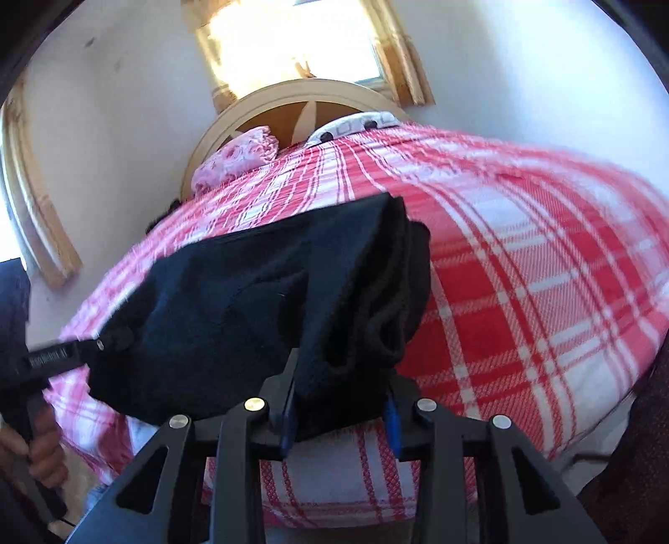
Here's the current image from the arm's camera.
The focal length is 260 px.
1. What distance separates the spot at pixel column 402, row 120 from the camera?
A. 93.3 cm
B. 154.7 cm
B
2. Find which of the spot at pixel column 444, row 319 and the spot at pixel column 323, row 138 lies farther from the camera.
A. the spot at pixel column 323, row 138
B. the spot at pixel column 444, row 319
A
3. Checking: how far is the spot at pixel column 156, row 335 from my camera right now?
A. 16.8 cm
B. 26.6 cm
A
